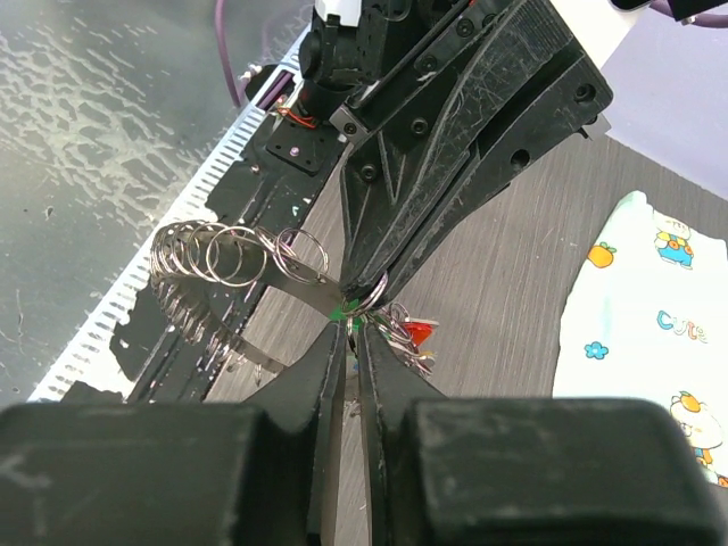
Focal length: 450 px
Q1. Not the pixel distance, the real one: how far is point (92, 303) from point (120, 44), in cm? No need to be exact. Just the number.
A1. 33

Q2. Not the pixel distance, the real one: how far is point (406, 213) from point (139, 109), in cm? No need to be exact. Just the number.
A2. 48

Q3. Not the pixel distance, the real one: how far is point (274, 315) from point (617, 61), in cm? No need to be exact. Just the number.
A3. 63

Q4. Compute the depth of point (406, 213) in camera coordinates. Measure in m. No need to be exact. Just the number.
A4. 0.15

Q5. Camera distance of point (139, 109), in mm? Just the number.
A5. 510

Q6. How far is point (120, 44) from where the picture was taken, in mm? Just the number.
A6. 537

